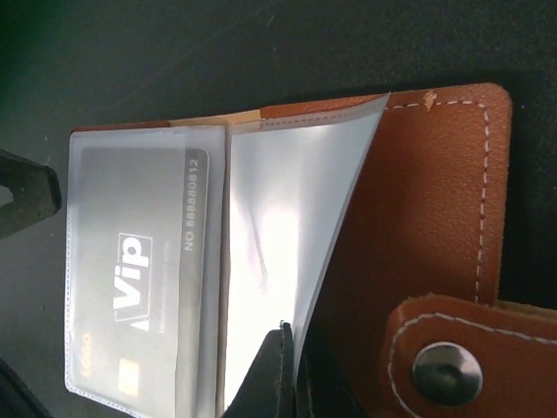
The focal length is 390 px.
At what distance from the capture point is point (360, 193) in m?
0.085

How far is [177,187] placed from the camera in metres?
0.115

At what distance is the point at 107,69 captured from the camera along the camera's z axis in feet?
0.539

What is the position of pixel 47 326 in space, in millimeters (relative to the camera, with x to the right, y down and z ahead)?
(-119, 61, 197)

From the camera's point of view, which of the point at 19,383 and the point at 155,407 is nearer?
the point at 155,407

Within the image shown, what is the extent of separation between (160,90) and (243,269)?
78 millimetres

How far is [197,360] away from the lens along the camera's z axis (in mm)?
111

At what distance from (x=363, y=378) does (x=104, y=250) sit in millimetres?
93

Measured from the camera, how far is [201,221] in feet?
0.361

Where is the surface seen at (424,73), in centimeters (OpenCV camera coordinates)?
(3.2, -3.0, 8.5)

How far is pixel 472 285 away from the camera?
0.072 meters

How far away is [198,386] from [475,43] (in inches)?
4.42

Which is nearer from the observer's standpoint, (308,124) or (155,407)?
(308,124)

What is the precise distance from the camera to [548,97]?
7.1 cm

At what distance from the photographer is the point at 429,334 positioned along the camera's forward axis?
2.61 inches

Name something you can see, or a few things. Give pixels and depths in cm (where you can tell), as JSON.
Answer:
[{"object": "empty clear pocket leaf", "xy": [277, 233]}, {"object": "brown cover", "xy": [435, 206], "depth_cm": 7.6}]

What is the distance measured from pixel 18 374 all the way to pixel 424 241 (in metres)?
0.246

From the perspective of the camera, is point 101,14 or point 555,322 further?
point 101,14
